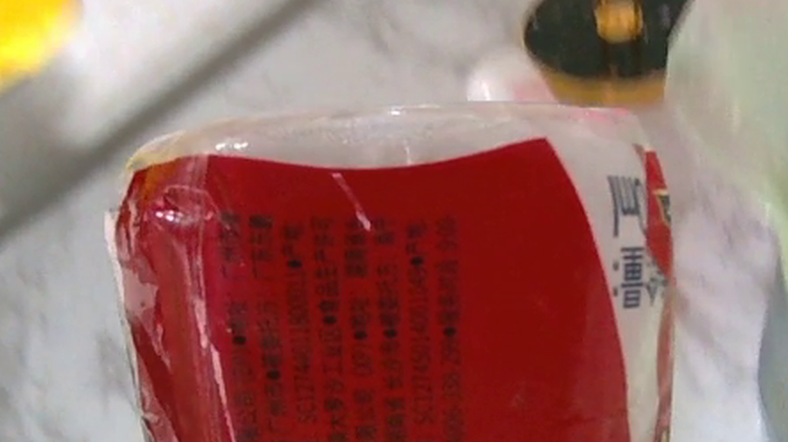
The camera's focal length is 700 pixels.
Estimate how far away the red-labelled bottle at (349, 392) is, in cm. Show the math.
Real size ≈ 4.9 cm
Opposite edges: (139, 392), (668, 392)
Size in the image = 668 − 139 = 529 px
Distance from the camera = focal length × real size / size in the image = 700 × 4.9 / 529 = 6.5 cm
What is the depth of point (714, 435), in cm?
38.6
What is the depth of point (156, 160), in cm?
6.1
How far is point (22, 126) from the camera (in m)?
0.637
